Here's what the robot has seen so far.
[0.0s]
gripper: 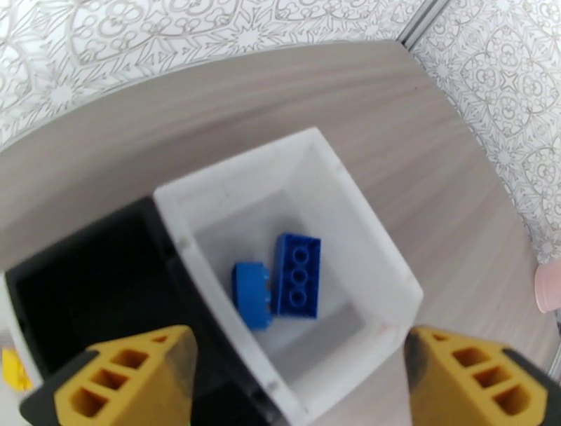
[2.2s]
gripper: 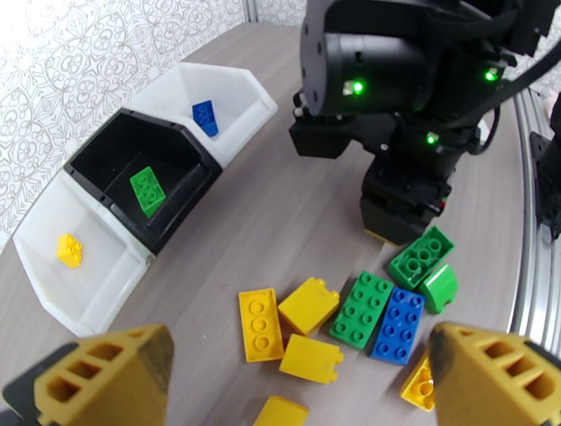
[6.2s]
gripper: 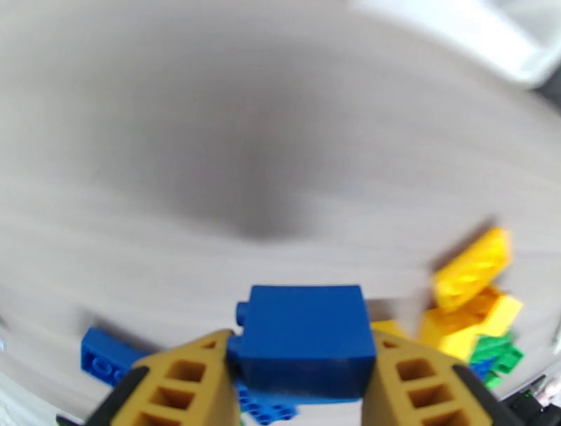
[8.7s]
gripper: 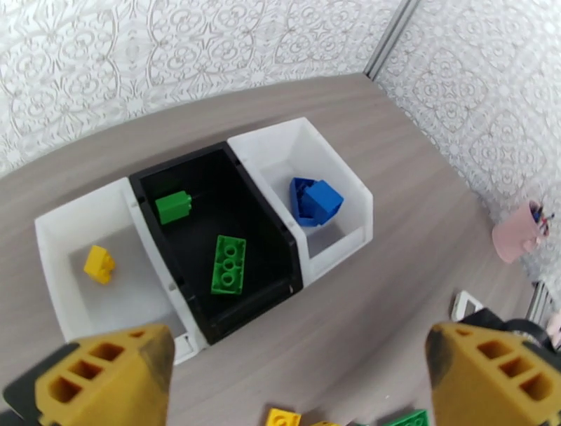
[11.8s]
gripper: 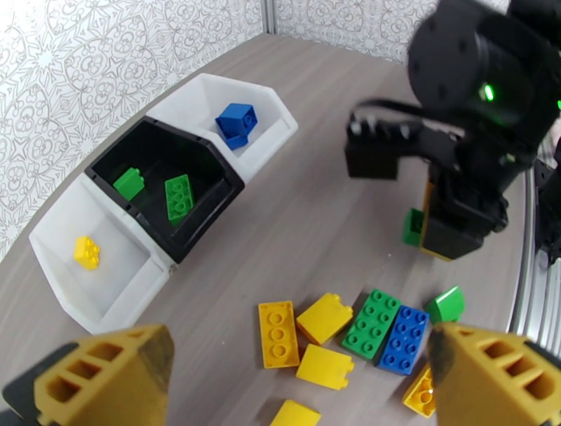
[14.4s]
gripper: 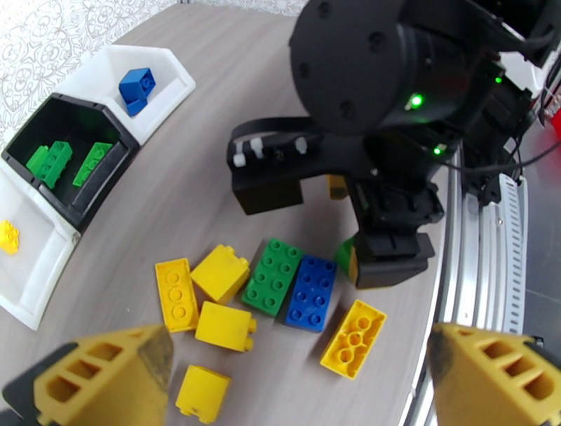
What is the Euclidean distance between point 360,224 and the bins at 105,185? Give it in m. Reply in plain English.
~0.251 m
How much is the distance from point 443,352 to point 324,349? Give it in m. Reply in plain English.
roughly 0.170 m
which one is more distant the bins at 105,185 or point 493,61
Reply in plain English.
The bins at 105,185 lies farther out.
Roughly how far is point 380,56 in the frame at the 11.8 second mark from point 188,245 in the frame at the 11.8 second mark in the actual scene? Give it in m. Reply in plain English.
Close to 0.650 m.
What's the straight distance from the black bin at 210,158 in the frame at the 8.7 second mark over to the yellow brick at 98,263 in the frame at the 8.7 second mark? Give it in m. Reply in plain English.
About 0.172 m, straight-line.
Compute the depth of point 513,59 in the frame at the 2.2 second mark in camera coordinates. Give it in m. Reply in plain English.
Its depth is about 0.096 m.
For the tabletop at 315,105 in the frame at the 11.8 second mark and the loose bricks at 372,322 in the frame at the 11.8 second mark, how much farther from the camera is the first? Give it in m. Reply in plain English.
Roughly 0.231 m.
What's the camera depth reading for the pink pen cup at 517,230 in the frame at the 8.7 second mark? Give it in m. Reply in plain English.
It's about 0.446 m away.
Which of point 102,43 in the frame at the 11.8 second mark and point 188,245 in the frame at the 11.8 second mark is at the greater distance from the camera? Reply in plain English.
Point 102,43 in the frame at the 11.8 second mark is deeper.
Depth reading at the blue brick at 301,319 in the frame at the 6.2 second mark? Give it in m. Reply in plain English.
That's 0.080 m.
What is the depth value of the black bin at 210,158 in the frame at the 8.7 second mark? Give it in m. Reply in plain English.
0.318 m.
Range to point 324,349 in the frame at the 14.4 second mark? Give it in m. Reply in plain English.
Depth: 0.230 m.
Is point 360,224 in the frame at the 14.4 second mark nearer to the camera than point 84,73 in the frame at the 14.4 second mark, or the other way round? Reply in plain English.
Point 360,224 in the frame at the 14.4 second mark is closer to the camera.
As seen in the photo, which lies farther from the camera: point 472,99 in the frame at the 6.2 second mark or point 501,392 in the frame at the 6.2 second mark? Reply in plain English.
Farther: point 501,392 in the frame at the 6.2 second mark
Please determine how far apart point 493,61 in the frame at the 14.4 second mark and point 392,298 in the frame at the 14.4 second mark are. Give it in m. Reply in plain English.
About 0.221 m, straight-line.
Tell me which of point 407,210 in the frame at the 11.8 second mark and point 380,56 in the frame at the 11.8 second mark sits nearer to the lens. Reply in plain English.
Pretty sure it's point 407,210 in the frame at the 11.8 second mark.
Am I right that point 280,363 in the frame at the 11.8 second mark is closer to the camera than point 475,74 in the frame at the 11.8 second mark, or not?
no
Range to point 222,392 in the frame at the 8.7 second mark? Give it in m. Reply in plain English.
Around 0.249 m.
